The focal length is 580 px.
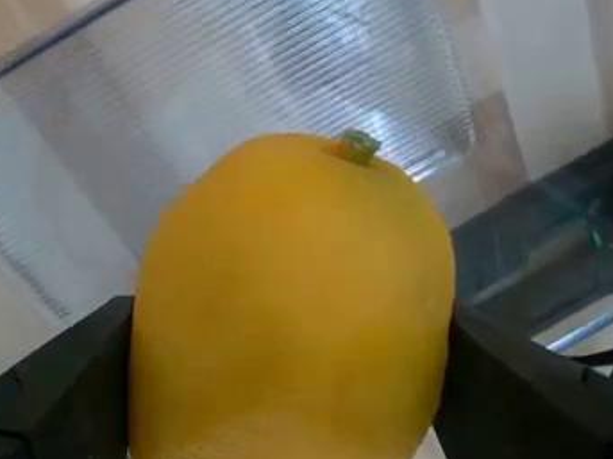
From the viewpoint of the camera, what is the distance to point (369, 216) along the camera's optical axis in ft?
0.288

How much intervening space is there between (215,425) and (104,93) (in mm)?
155

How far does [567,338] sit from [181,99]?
242mm

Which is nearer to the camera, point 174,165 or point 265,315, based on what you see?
point 265,315

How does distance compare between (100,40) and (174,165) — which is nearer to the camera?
(100,40)

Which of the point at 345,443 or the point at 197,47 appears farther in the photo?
the point at 197,47

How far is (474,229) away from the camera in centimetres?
29.8

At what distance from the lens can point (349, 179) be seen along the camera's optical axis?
9.0 cm

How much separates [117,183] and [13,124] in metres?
0.044

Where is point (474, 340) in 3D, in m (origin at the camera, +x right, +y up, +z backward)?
(0.024, -0.016, -0.090)

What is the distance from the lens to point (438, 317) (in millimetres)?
93

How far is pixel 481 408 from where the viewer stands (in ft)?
0.291

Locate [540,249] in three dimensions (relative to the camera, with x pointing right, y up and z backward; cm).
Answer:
(11.4, -1.0, -30.5)

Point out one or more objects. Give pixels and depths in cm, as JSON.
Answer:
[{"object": "yellow-orange lemon", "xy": [290, 338], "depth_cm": 8.2}]

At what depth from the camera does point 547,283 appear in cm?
31.8

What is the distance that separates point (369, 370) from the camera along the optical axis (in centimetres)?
8.5

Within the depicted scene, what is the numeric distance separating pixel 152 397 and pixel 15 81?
15.3cm

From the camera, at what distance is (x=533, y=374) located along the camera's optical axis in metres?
0.079
